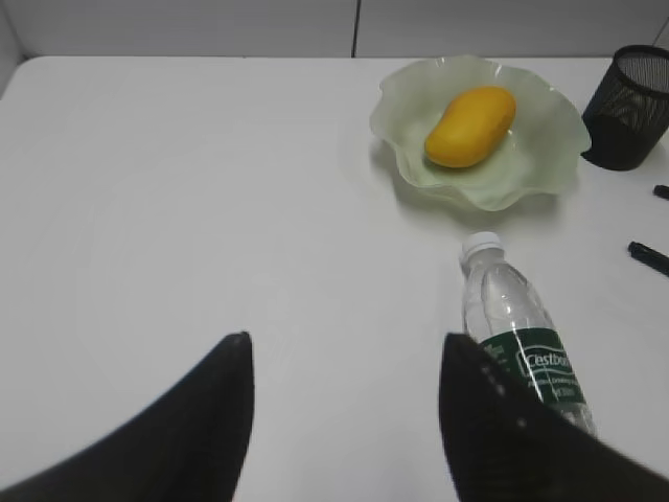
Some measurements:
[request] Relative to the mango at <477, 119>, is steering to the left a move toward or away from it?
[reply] away from
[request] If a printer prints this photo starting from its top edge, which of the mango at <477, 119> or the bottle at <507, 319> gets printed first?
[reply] the mango
